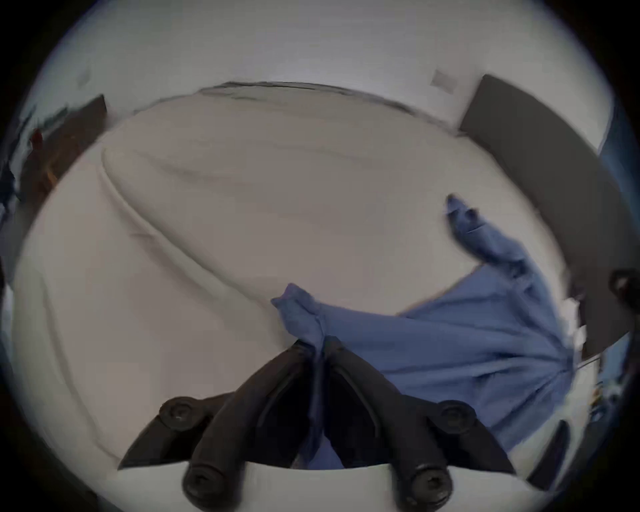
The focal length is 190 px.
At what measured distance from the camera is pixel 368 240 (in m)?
0.172

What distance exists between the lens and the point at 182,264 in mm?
128

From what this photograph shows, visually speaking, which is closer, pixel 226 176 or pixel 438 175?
pixel 226 176

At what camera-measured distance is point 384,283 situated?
5.93 inches

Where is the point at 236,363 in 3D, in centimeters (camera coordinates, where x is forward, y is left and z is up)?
(9.9, 5.2, -6.7)

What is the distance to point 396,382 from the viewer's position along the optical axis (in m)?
0.109

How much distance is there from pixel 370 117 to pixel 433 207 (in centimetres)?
36.8

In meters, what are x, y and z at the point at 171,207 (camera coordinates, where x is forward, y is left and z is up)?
(0.158, 0.160, 0.053)

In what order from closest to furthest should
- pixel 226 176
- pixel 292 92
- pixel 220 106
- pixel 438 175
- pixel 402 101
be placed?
pixel 226 176 → pixel 438 175 → pixel 220 106 → pixel 292 92 → pixel 402 101

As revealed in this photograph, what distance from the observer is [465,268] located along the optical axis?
0.181m

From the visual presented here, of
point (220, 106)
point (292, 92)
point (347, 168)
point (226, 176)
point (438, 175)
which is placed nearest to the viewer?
point (226, 176)

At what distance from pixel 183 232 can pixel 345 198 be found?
16.8 centimetres

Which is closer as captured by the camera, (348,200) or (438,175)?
(348,200)

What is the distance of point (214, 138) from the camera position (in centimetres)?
25.0

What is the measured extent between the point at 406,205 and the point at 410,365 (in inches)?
7.00

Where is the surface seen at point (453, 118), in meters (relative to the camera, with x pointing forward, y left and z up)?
(0.817, -0.872, 0.910)

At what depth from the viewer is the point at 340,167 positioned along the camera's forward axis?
233 mm

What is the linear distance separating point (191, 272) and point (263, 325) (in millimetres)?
72

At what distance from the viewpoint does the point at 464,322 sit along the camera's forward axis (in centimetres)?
14.2

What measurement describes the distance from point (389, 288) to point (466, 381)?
0.116m

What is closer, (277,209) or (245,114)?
(277,209)

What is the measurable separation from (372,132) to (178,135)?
0.404 m

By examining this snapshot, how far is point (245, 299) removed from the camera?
124 mm
